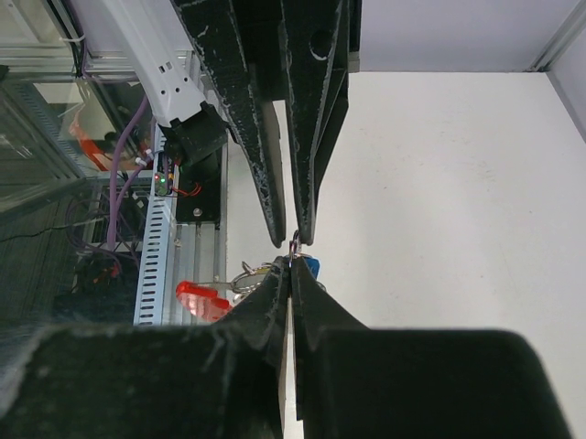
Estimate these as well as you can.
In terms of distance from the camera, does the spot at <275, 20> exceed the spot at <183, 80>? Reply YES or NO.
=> NO
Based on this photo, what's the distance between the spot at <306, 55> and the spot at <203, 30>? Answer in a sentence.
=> As the crow flies, the spot at <306, 55> to the spot at <203, 30> is 3.5 cm.
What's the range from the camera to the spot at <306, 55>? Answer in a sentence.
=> From where the picture was taken, the spot at <306, 55> is about 12.1 cm away.
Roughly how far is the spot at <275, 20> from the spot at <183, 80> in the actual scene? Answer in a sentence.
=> The segment joining the spot at <275, 20> and the spot at <183, 80> has a length of 36.2 cm.
